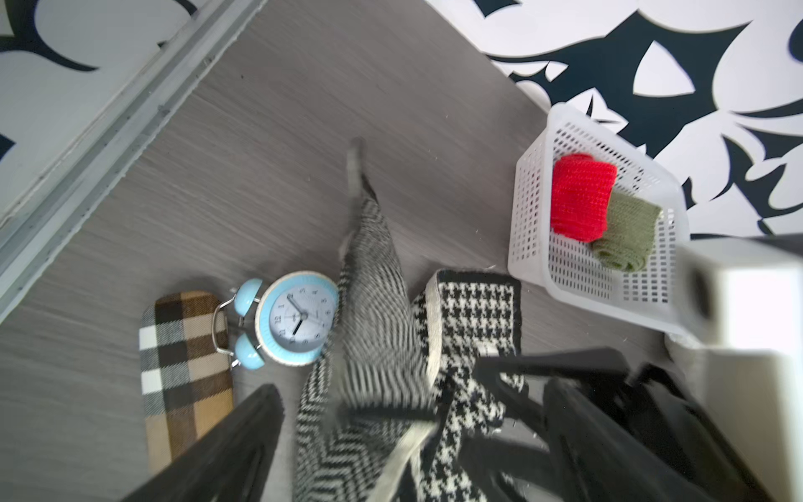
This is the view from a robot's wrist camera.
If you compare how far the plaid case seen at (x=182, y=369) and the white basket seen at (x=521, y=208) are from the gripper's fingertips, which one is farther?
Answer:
white basket
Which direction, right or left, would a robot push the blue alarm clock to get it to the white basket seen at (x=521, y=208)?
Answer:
right
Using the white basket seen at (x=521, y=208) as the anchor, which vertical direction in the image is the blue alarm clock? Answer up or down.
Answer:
down
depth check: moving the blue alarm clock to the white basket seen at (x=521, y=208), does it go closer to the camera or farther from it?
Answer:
farther
